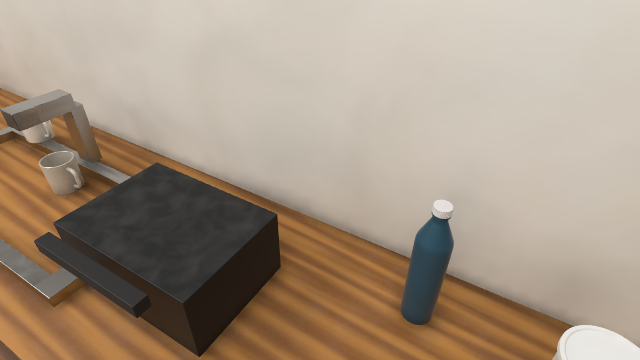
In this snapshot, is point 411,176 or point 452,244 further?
point 411,176

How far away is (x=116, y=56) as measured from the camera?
119.0 centimetres

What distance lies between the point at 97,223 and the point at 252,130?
0.424 metres

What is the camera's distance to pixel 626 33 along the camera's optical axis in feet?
1.785

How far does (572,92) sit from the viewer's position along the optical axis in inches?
24.15

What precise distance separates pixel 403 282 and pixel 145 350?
0.565 m

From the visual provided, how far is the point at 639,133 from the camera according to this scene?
59.5 cm

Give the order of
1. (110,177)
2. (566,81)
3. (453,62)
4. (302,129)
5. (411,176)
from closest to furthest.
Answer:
(566,81) → (453,62) → (411,176) → (302,129) → (110,177)

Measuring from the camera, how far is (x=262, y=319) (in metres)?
0.832

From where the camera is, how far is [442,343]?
79.4 cm

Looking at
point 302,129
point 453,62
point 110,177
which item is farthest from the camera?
point 110,177

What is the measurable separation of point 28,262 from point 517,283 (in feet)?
3.620

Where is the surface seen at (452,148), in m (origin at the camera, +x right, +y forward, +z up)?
(0.259, 0.767, 0.061)

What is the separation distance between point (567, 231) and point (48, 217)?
1256mm

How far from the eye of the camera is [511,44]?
0.624 metres

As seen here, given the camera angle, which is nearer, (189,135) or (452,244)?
(452,244)

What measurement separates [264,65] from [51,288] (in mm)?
677

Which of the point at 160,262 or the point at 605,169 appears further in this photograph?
the point at 160,262

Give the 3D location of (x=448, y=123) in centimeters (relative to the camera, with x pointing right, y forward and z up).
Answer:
(24.4, 74.6, 10.7)

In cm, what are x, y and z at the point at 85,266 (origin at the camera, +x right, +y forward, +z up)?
(-40.8, 68.4, -15.1)

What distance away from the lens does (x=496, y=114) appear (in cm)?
69.1

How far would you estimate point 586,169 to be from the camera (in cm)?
66.0

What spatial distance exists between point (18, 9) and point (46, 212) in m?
0.769
